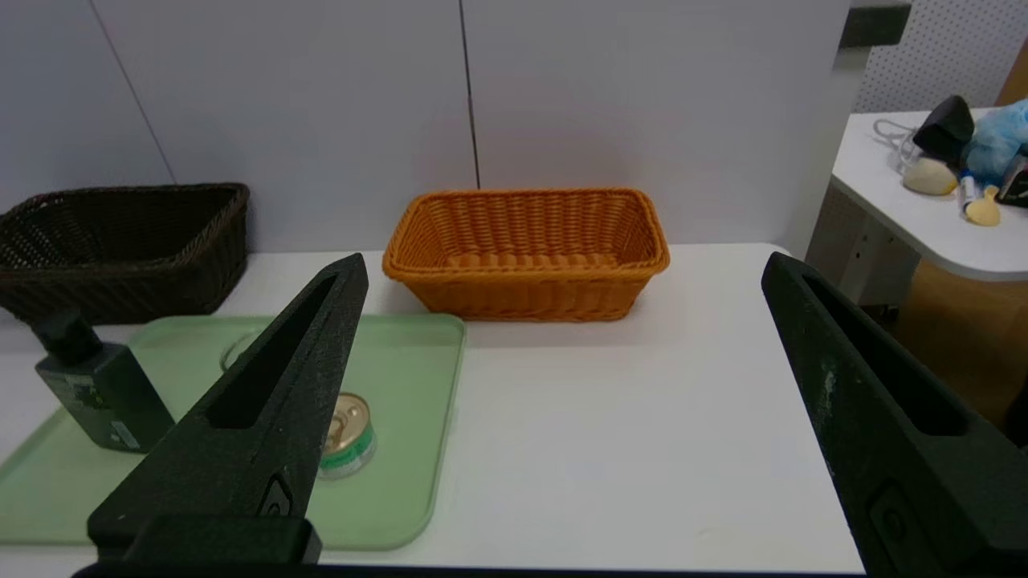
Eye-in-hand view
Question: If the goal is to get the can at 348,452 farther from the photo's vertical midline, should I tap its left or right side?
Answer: Right

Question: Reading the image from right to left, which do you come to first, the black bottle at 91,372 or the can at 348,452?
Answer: The can

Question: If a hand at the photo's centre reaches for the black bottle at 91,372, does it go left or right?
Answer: Left

